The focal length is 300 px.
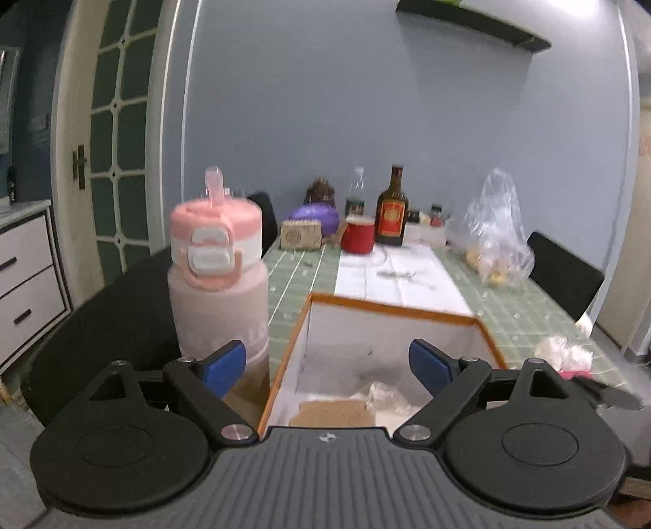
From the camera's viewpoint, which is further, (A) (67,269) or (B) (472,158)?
(A) (67,269)

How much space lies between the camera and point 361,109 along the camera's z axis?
3.079 feet

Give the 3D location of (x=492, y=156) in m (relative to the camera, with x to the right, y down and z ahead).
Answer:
(0.622, -0.434, 0.960)

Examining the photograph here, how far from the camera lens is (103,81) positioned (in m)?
1.001

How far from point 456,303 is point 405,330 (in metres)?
0.319

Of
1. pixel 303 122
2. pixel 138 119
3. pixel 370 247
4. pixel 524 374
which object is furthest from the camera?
pixel 138 119

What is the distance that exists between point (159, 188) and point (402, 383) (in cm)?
116.5

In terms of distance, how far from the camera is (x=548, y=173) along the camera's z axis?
37.69 inches

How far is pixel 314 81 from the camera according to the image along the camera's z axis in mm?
908

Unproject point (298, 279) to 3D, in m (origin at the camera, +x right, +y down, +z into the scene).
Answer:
(-0.062, 0.017, 0.665)

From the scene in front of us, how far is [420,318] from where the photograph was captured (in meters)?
0.351

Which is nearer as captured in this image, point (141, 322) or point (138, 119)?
point (141, 322)

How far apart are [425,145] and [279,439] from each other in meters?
1.094

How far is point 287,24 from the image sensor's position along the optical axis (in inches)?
32.27

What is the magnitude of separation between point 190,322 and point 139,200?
4.479 ft

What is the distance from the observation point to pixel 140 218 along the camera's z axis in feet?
4.172

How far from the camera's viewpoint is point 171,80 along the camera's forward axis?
0.905 meters
